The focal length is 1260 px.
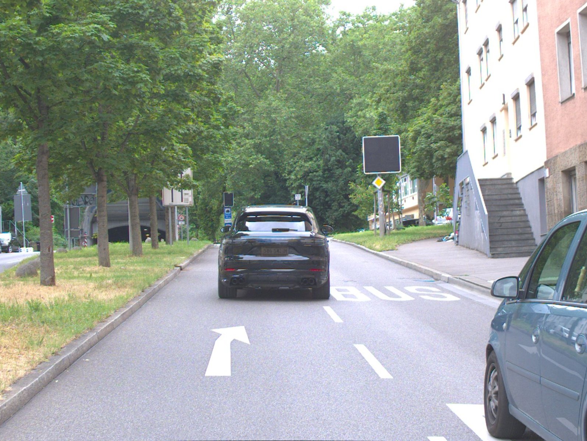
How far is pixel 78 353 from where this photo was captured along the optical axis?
12.6m

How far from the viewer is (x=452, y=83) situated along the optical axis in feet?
188

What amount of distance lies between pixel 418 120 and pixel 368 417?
179 ft

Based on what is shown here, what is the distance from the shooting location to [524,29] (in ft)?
122

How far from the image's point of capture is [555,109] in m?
32.8

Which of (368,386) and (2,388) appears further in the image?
(368,386)

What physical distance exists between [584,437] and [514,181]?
32365 mm

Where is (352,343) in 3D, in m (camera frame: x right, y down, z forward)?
(0.70, 1.46, 14.98)

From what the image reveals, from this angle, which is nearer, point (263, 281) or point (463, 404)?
point (463, 404)

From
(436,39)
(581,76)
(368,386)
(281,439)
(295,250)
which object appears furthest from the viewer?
(436,39)

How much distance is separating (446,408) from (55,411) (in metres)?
3.03

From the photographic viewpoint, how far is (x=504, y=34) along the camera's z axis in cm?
4142

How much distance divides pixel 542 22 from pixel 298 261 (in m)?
15.7

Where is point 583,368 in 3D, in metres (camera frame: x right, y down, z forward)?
(1.46, 0.74, 6.37)

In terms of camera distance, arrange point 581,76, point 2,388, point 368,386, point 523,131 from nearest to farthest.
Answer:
point 2,388 → point 368,386 → point 581,76 → point 523,131

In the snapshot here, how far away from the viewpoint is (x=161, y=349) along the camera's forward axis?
13.9 metres

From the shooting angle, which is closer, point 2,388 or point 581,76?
point 2,388

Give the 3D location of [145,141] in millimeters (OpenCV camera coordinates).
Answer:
(-3771, -2007, 31979)

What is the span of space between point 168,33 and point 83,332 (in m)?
10.6

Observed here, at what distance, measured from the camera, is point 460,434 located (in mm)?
8755

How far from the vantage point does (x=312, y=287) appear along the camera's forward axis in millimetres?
21157

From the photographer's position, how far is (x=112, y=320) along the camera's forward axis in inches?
640

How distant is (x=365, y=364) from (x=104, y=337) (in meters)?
3.30
